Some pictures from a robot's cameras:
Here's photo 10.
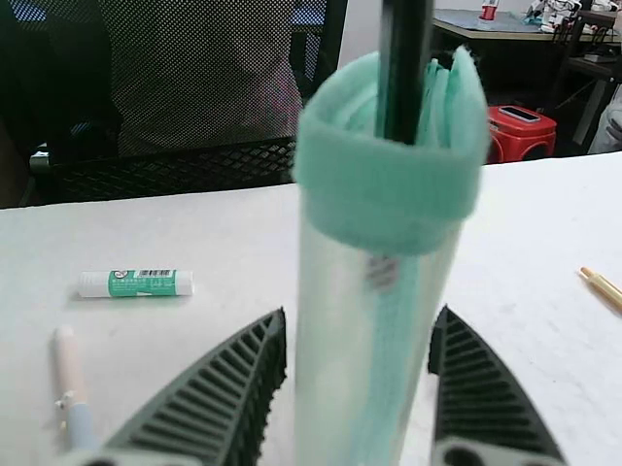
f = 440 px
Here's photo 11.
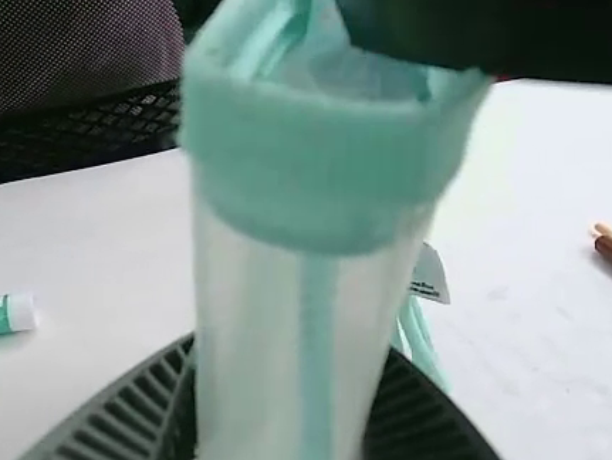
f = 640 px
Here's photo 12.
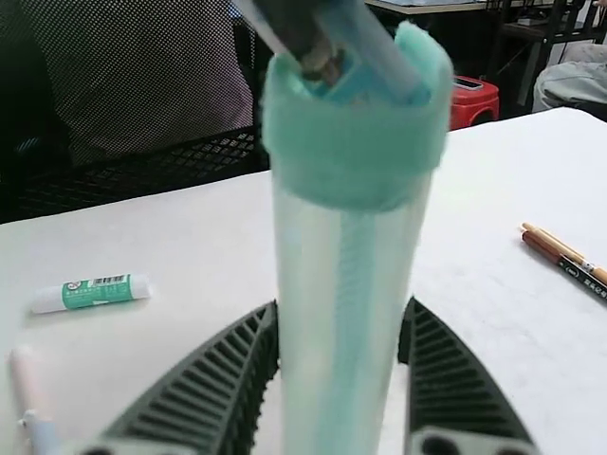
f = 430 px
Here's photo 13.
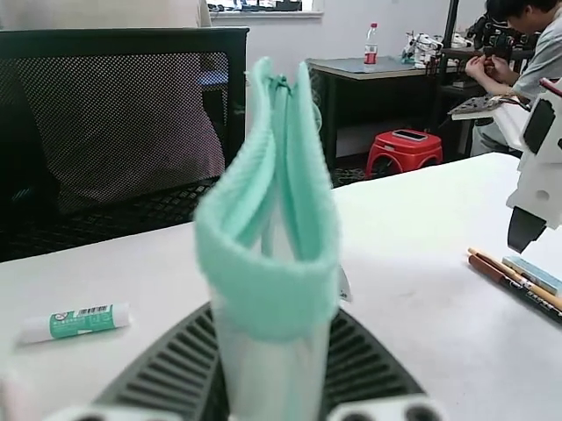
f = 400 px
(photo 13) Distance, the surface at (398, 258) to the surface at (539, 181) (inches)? 6.8 inches.
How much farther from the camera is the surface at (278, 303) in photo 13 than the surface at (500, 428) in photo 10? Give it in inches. 1.3 inches.
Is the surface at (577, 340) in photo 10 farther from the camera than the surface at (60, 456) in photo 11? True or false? True.
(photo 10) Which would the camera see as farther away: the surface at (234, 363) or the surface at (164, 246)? The surface at (164, 246).
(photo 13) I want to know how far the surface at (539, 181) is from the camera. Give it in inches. 11.8 inches.
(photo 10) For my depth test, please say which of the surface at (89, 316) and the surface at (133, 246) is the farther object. The surface at (133, 246).
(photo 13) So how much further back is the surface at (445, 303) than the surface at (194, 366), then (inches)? 10.2 inches.
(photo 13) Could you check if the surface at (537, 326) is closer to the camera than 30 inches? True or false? True.
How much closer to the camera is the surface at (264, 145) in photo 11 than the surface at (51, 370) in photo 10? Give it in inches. 7.8 inches.
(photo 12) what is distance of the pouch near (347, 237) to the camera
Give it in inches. 3.5 inches.
